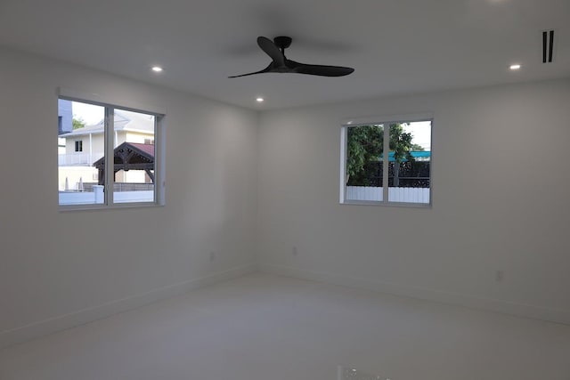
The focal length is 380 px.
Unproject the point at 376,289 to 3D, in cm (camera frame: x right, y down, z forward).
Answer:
(116, 127, 478)

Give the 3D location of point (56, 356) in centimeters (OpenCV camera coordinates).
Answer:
(-176, 128, 290)

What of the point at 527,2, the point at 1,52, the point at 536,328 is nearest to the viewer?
the point at 527,2

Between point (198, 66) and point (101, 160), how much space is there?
1418 millimetres

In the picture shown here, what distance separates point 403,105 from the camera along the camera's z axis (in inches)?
181

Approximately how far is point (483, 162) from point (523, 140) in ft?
1.42

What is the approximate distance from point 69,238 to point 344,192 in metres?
3.29

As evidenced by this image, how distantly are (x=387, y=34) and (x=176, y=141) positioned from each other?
2740mm

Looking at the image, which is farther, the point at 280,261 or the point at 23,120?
the point at 280,261

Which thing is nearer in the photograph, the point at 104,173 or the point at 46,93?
the point at 46,93

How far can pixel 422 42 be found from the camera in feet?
9.33

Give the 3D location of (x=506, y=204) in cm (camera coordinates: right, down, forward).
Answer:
(237, 15, 403)

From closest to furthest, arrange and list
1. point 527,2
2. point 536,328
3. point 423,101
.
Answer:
1. point 527,2
2. point 536,328
3. point 423,101

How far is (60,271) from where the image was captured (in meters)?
3.40

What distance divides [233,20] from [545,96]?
3273 mm

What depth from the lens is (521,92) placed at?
393cm

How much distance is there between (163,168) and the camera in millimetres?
4375

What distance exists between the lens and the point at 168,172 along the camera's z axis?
4395mm

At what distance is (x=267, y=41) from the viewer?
235cm

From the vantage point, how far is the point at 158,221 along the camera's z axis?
429 cm

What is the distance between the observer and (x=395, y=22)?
2512mm

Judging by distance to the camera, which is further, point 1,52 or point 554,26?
point 1,52

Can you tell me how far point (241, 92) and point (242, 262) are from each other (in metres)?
2.43
